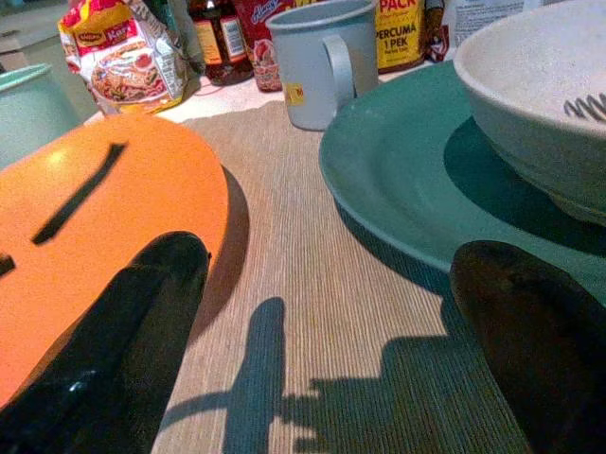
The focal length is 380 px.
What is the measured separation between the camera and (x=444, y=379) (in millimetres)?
122

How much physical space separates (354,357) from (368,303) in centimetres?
2.4

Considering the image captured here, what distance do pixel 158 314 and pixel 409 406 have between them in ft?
0.281

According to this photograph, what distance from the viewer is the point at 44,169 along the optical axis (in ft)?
0.881

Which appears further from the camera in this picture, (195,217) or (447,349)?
(195,217)

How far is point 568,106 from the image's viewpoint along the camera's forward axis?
0.594 feet

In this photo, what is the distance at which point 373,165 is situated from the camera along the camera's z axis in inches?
7.81

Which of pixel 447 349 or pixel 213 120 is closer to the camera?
pixel 447 349

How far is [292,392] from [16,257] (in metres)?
0.184

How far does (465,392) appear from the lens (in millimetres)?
118

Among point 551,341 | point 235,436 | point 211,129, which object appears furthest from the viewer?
point 211,129

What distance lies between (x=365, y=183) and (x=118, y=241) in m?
0.138

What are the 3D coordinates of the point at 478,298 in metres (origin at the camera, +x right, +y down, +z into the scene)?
(0.040, 0.017, 0.088)

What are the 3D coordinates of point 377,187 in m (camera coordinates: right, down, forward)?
(0.035, -0.016, 0.182)

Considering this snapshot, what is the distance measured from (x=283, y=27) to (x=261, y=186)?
103mm

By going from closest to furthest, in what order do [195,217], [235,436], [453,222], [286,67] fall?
[235,436], [453,222], [195,217], [286,67]

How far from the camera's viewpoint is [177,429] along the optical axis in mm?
128

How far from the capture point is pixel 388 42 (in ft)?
1.126

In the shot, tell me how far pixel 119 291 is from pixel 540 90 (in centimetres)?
19.6

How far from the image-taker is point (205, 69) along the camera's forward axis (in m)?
0.442

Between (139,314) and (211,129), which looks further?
(211,129)

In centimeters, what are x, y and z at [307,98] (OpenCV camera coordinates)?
(0.3, -8.5, 26.5)

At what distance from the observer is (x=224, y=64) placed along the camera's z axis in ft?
1.407
